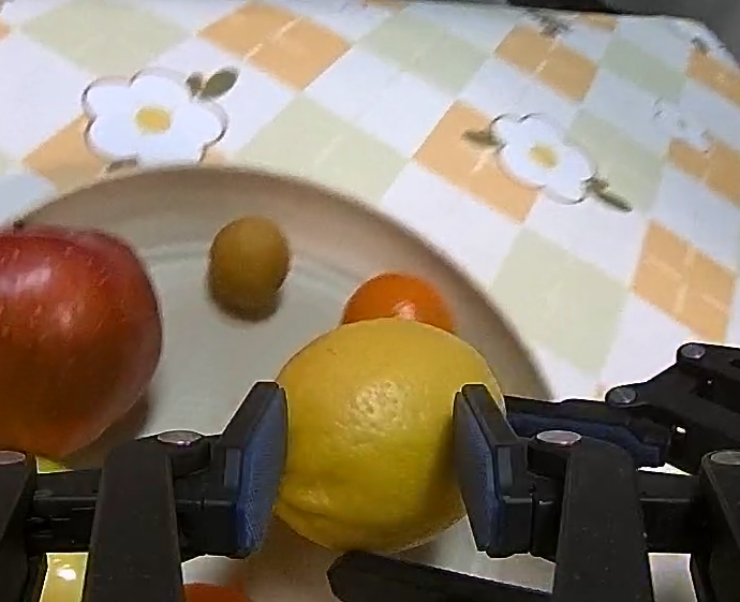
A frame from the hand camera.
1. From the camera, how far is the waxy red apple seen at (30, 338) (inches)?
The range from the camera to the waxy red apple seen at (30, 338) is 6.6 in.
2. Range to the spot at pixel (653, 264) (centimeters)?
Along the camera's viewing axis, the spot at pixel (653, 264) is 35.9 cm out.
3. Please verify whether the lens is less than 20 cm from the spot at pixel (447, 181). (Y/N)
N
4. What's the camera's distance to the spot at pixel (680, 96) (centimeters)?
Looking through the camera, the spot at pixel (680, 96) is about 46.4 cm away.
